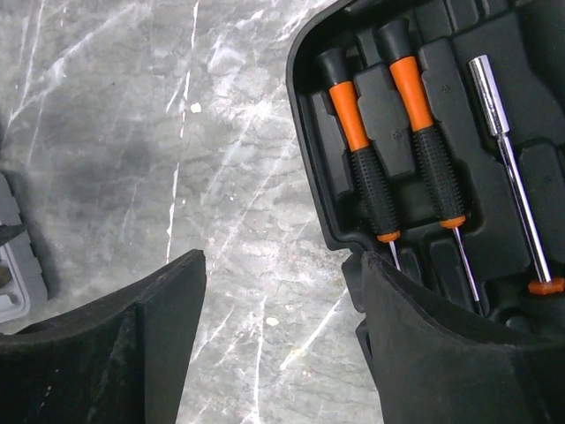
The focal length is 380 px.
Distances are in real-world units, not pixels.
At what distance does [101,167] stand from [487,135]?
0.817ft

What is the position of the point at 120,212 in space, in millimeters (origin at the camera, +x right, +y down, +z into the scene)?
(-116, 0, 280)

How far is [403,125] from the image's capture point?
170 millimetres

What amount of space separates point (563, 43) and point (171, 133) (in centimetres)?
21.4

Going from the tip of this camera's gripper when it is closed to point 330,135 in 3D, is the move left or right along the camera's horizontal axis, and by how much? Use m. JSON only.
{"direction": "right", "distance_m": 0.023}

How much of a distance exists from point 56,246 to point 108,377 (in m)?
0.280

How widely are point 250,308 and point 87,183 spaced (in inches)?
6.05

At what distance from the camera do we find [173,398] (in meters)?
0.113

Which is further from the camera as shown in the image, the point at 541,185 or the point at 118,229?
the point at 118,229

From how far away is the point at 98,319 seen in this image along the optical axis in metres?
0.081

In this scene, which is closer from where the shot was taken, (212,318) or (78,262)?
(212,318)

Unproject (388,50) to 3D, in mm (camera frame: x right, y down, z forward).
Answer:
(48, -72, 168)

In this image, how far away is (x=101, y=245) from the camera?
29.3 centimetres

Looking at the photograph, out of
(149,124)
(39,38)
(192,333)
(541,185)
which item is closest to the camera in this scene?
(192,333)

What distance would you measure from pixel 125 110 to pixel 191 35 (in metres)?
0.070

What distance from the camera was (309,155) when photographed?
0.601 feet

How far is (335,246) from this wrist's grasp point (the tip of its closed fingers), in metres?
0.043

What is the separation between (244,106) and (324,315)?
5.26 inches

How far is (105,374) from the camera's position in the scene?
74 millimetres

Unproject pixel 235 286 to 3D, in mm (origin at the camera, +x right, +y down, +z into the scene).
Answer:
(-31, 49, 252)

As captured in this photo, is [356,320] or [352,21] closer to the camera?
[352,21]

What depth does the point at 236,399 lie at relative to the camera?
0.878 ft

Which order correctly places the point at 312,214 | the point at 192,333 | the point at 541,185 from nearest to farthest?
the point at 192,333 → the point at 541,185 → the point at 312,214

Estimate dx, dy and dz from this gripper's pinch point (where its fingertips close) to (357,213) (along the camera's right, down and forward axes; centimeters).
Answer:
(3.7, -1.7, 3.9)

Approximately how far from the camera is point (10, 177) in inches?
12.62

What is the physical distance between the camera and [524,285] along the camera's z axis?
0.542ft

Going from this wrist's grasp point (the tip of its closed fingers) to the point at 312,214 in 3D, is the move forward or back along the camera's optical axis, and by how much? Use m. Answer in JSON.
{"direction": "forward", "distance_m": 0.073}
